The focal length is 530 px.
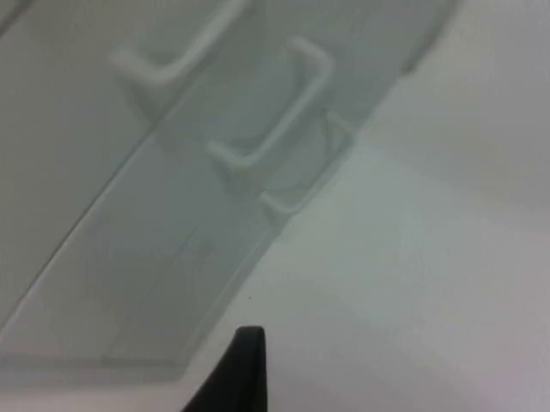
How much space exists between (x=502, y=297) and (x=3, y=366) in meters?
0.266

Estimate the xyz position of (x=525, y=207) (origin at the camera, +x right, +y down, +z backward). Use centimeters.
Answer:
(15.2, -0.5, -32.7)

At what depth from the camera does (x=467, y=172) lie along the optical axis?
346 millimetres

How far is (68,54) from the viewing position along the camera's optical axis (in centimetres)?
17.6

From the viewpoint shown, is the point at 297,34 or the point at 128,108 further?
the point at 297,34

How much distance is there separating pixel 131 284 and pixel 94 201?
6.6cm

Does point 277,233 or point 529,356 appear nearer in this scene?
point 529,356

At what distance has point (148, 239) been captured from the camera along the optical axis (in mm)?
266

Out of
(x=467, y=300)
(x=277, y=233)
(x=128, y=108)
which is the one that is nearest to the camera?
(x=128, y=108)

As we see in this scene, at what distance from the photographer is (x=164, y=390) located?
37.9cm

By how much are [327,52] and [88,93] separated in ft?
0.490

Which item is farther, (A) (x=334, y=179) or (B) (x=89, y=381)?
(A) (x=334, y=179)

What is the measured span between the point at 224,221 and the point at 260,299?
80 mm

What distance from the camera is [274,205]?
1.166ft

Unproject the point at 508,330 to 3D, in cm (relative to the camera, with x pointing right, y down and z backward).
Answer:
(13.4, 6.7, -30.9)

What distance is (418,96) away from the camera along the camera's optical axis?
0.376 m

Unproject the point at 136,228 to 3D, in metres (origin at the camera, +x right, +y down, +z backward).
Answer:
(-0.068, 0.006, -0.254)

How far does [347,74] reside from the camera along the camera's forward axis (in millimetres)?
327

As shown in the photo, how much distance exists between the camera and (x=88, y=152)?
207 mm

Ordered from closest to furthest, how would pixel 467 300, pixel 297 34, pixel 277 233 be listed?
pixel 297 34, pixel 467 300, pixel 277 233

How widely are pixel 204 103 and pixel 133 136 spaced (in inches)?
1.54

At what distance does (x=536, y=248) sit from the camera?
31.7 centimetres

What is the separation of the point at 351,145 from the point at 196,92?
0.567 feet
